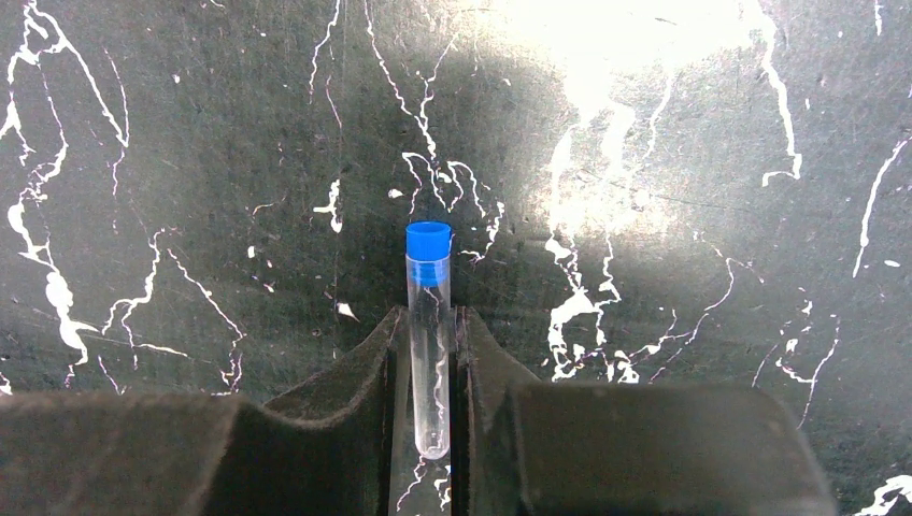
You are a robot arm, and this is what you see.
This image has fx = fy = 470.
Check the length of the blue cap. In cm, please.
1.9 cm

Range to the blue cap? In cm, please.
13.2 cm

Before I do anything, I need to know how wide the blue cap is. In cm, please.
1.2 cm

